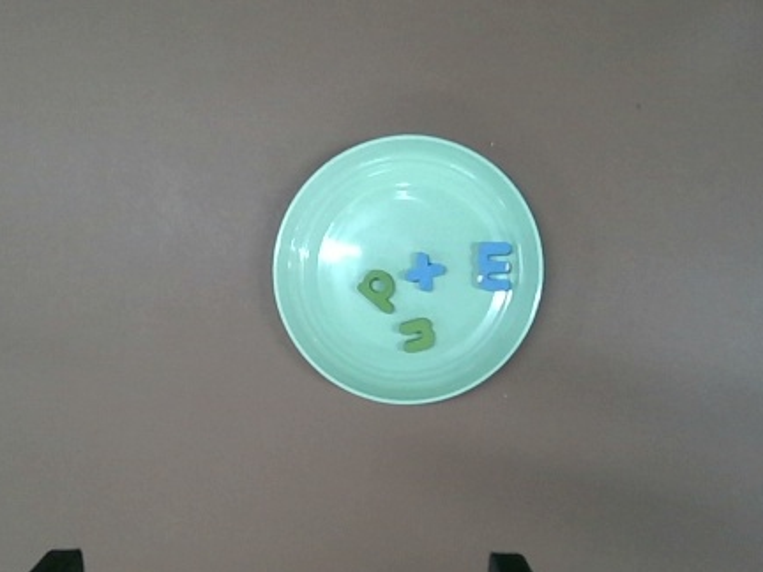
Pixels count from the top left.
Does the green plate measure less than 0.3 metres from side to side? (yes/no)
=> yes
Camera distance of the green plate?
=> approximately 0.525 metres
